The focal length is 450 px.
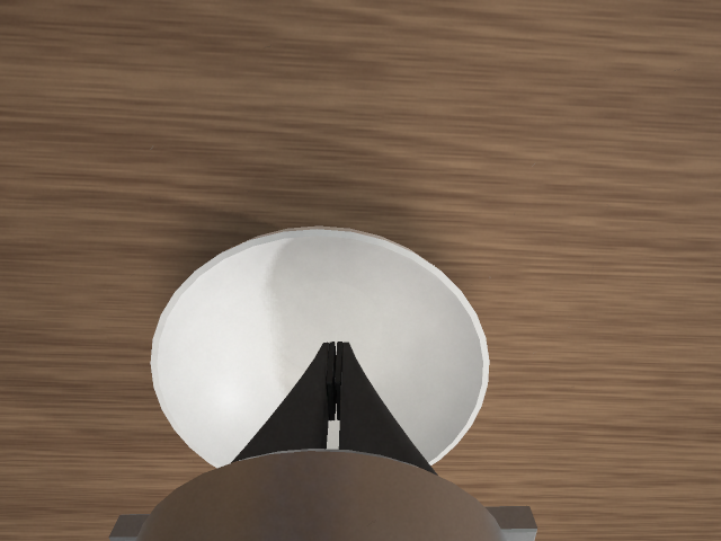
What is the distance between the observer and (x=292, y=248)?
226 mm

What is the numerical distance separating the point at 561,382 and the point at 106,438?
0.309 m

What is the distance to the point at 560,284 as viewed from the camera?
10.25 inches

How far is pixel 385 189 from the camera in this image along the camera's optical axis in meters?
0.233

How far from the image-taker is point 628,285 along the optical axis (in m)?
0.262

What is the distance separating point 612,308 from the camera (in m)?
0.269

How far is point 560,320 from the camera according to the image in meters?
0.271

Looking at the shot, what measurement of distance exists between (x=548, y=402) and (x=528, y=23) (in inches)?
9.04

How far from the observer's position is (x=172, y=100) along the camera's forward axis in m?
0.211

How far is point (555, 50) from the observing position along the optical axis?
205 mm

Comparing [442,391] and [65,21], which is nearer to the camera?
[65,21]

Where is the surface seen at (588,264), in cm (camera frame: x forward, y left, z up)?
(25.5, -13.0, 0.4)

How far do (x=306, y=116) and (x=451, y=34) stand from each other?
2.97 inches

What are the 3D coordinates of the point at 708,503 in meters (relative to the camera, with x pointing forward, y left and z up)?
(0.351, -0.274, -0.183)

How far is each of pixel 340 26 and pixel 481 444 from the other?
0.277 meters

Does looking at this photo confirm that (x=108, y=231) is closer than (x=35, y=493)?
Yes

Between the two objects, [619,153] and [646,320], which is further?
[646,320]
